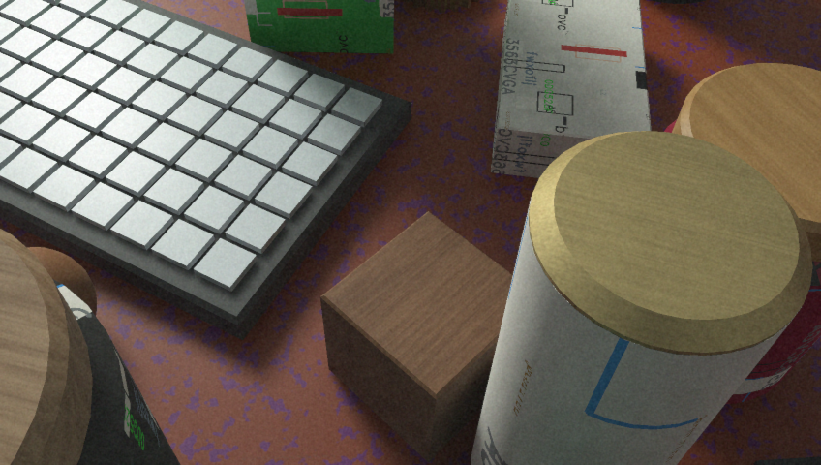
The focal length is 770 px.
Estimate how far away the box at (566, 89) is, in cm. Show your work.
Real span ≈ 6.3 cm
Opposite edges: (499, 89), (647, 89)
Span in pixels = 647 − 499 = 148 px
Distance = focal length × real span / span in pixels = 770 × 6.3 / 148 = 32.8 cm
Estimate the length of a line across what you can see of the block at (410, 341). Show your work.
Real span ≈ 6.5 cm
Opposite edges: (359, 396), (490, 257)
Span in pixels = √((490 − 359)² + (396 − 257)²) = 191 px
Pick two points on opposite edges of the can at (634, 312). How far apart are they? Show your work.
Real span ≈ 5.0 cm
Opposite edges: (511, 284), (771, 344)
Span in pixels = √((771 − 511)² + (344 − 284)²) = 267 px
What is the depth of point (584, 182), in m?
0.15
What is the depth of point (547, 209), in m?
0.14
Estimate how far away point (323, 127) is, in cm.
32.0
